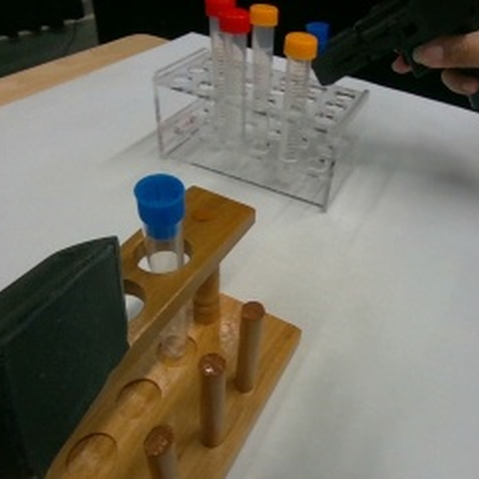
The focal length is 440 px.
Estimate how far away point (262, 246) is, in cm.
30.7
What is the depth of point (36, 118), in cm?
40.6
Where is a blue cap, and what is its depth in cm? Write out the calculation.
Location: (158, 190)
Edge pixels: (159, 174), (159, 238)
Apparent size = 238 - 174 = 64 px
Actual size: about 2.2 cm
Depth = focal length * actual size / apparent size = 440 * 2.2 / 64 = 15.1 cm
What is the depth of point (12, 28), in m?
2.105
